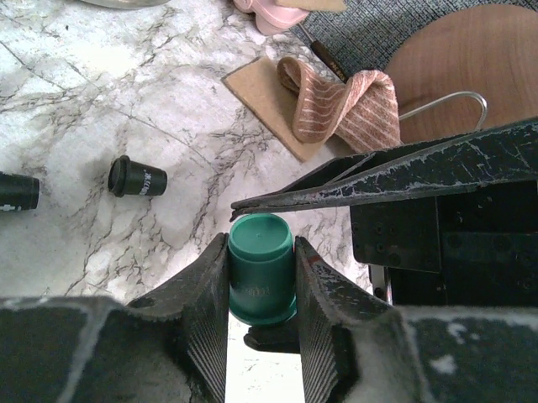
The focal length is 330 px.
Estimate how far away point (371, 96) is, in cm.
41.8
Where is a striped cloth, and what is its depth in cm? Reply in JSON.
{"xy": [340, 109], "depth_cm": 39.8}
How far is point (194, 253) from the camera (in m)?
0.306
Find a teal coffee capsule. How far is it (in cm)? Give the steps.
Pixel: (261, 264)
Endpoints: (260, 213), (263, 325)
Span in the image = sqrt((263 - 260)^2 + (325 - 213)^2) = 112 px
Actual span ≈ 4.6 cm
Depth = focal length * actual span / span in the image = 330 * 4.6 / 112 = 13.6 cm
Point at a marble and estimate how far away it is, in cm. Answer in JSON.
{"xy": [189, 101], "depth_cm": 37.9}
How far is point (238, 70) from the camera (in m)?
0.446
